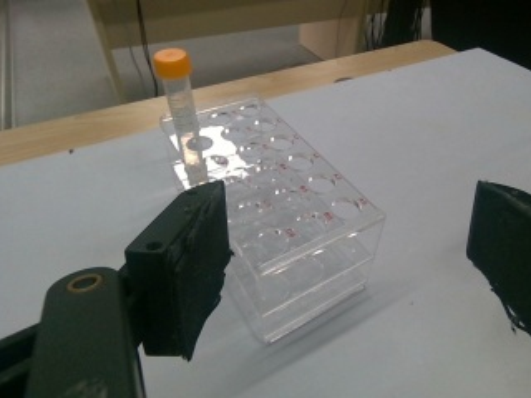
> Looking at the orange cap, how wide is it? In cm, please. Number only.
2.0
